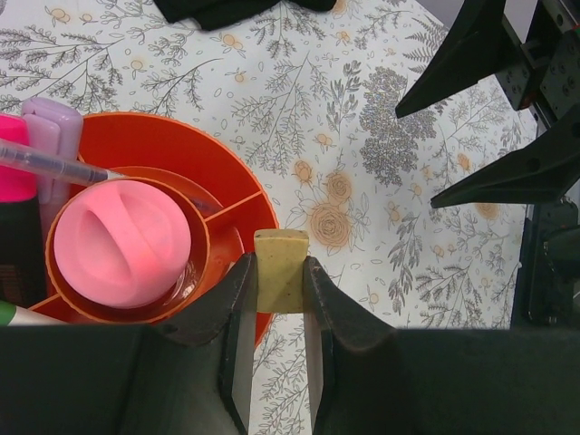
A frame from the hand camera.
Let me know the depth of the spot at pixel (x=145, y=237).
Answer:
around 10.9 cm
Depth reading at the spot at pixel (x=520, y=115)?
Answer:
around 50.1 cm
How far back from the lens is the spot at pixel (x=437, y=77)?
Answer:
around 26.3 cm
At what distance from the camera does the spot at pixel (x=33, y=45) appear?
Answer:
around 26.8 cm
